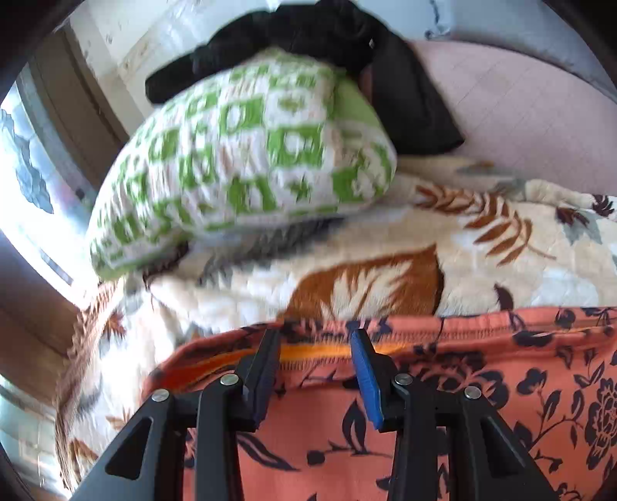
What distance is the spot at pixel column 287, row 149 from the camera at? Roughly is fine. Answer: 163mm.
Compare the spot at pixel column 472, row 276 with the spot at pixel column 326, row 402: which one is closer to the camera? Answer: The spot at pixel column 326, row 402 is nearer the lens.
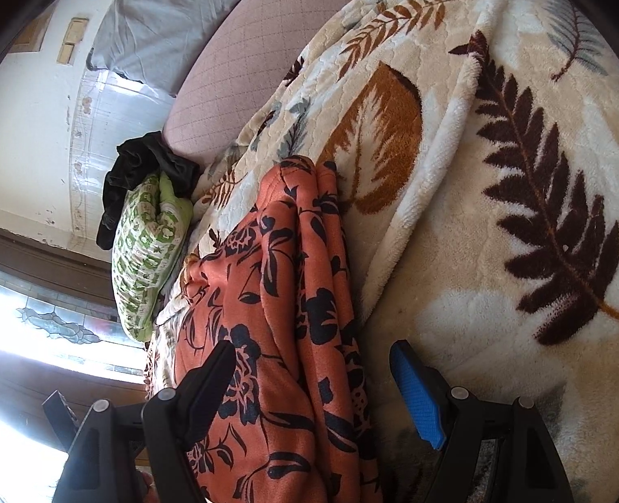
What distance is the spot at pixel column 364, row 304 from the camera at? Roughly is fine. Answer: 133mm.
Compare the spot at pixel column 333, row 470 with the spot at pixel column 251, row 379: which one is closer to the camera? Answer: The spot at pixel column 333, row 470 is nearer the lens.
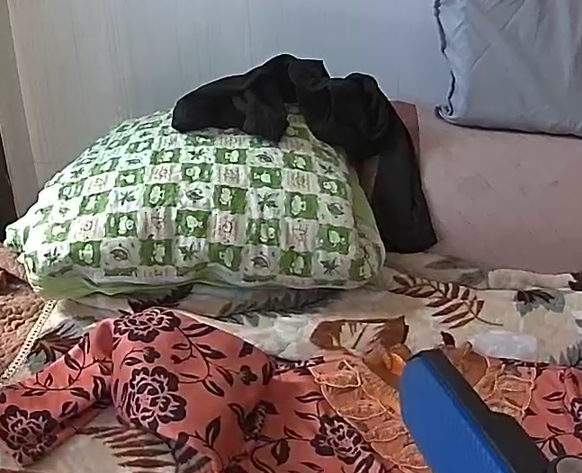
What distance is the spot at pixel column 294, row 222 from the camera at? Roughly is fine. Answer: 734mm.
Compare the spot at pixel column 343, row 229 with the spot at pixel column 81, row 423: which one is closer to the camera? Answer: The spot at pixel column 81, row 423 is nearer the lens.
